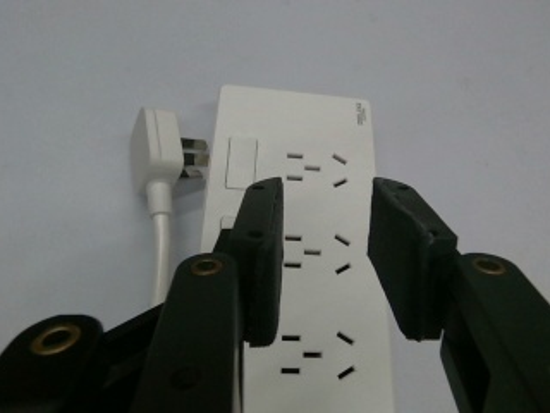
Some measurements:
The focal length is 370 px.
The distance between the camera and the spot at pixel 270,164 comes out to 7.4 in.
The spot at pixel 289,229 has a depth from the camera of 6.9 in.
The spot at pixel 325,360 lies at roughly 6.0 in from the camera.
